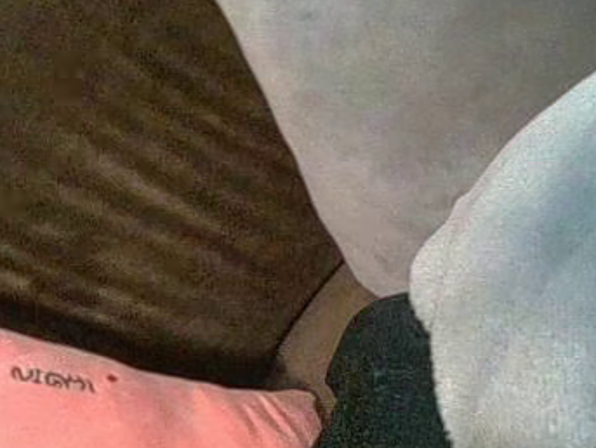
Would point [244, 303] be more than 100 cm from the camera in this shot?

no

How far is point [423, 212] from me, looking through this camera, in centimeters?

43 cm

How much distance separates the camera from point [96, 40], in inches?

22 in

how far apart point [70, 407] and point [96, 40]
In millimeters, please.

269 mm

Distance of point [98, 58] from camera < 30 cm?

no

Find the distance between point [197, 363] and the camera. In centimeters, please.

66 cm

